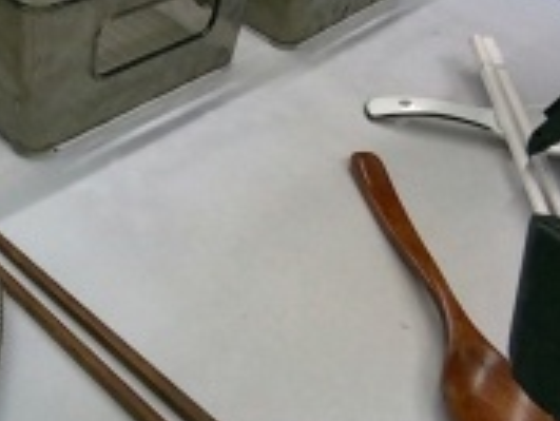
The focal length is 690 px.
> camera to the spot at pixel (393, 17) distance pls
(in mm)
Looks like 492 millimetres.
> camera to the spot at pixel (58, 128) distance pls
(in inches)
It's 11.9 inches away.
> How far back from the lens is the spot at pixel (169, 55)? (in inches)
That's 13.3 inches.
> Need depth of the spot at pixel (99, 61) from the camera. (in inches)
Looks like 12.1 inches.
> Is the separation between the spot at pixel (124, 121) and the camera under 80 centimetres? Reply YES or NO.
YES
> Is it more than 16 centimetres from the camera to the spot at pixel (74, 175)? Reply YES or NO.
YES
